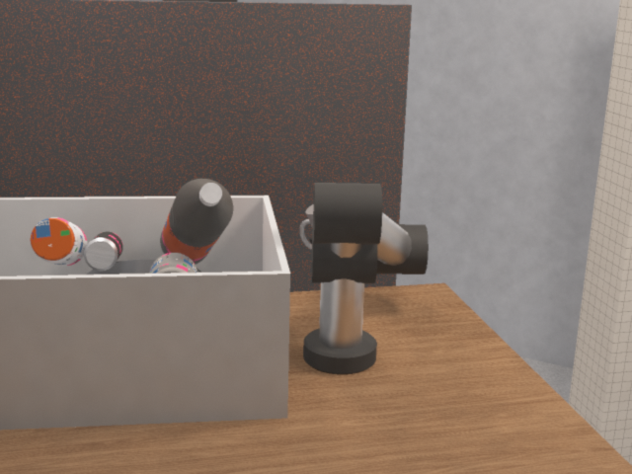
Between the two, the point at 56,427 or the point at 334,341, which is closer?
the point at 56,427

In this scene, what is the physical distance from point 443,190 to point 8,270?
2316 millimetres

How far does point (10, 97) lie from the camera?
181.1 centimetres

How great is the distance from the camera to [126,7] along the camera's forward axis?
5.935 ft

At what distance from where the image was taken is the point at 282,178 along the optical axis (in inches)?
78.63

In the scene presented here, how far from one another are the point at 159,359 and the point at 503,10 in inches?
97.88

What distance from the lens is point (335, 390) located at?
1.33 meters

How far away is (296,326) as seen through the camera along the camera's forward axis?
156.1 centimetres

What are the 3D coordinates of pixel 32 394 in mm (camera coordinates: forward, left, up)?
(1191, 386, -214)

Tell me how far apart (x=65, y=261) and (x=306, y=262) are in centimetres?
79.6

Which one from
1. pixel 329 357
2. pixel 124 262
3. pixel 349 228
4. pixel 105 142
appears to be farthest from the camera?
pixel 105 142

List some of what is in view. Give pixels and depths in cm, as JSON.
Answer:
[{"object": "bottle", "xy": [197, 219], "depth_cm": 125.8}, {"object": "jar", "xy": [58, 241], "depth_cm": 134.0}]

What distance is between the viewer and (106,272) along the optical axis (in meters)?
1.50

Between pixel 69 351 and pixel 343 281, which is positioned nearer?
pixel 69 351

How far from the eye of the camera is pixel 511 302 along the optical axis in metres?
3.57

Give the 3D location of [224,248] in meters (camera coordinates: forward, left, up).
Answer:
(1.571, 0.164, -0.020)

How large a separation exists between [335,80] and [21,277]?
1.00 metres

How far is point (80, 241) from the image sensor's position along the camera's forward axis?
1.38 m
